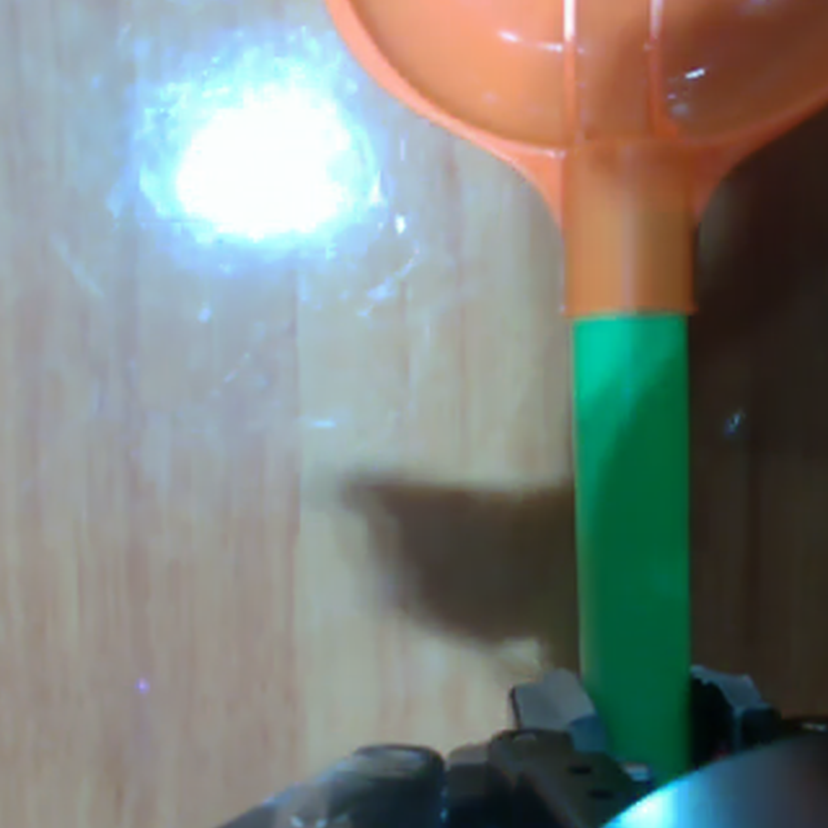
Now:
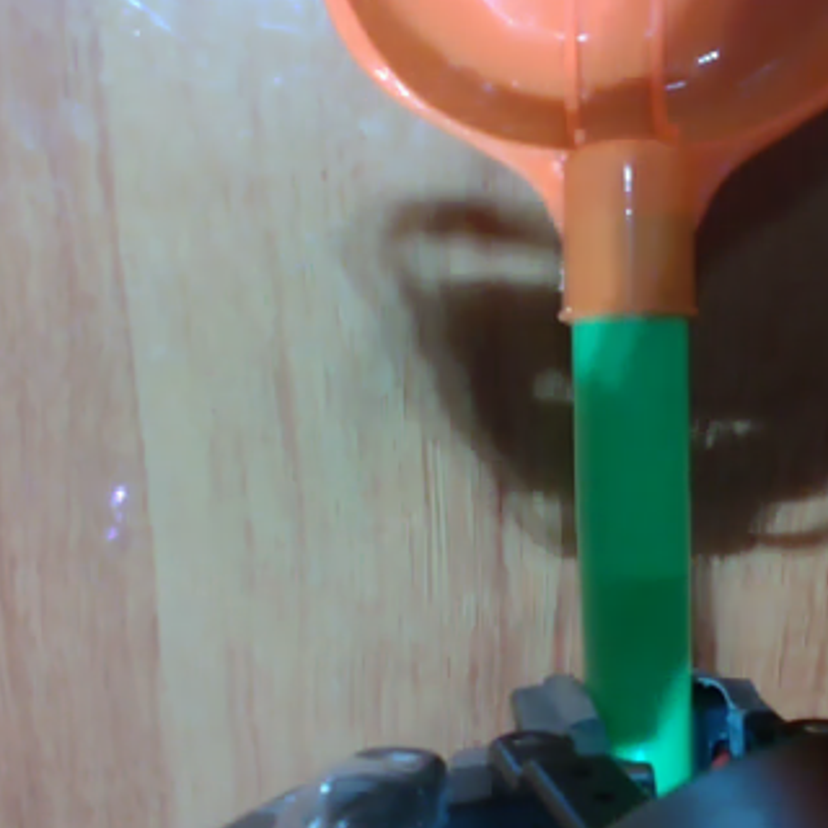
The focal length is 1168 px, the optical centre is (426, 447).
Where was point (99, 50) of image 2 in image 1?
out of view
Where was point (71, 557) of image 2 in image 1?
[207, 408]
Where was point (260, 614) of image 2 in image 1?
[413, 474]
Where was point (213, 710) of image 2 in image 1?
[355, 607]
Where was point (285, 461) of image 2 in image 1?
[449, 275]
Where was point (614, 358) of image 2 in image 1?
moved
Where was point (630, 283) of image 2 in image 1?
moved
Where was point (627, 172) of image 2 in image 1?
moved
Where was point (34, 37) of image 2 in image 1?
out of view
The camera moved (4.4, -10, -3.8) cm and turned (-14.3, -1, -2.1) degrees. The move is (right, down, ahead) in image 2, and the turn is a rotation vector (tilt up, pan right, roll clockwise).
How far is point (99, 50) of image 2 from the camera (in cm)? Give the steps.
Same point in image 1: out of view, so can't triangulate
Estimated depth ~ 22.7 cm
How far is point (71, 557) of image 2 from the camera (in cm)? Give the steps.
Same point in image 1: (207, 408)
Lens distortion: small
Corrected for the turn = (207, 408) rotated by (14.3, 1, 2.1) degrees = (227, 100)
Disparity in y = 100 - 557 = -457 px
Pixels from centre = 100 - 447 = -347 px
Depth = (focal length * move down - pixels from centre * move ahead) / disparity = (1168 * (-10) - (-347) * (-3.8)) / (-457) = (-11680 - 1318.6) / (-457) = -12998.6 / (-457) = 28.4 cm
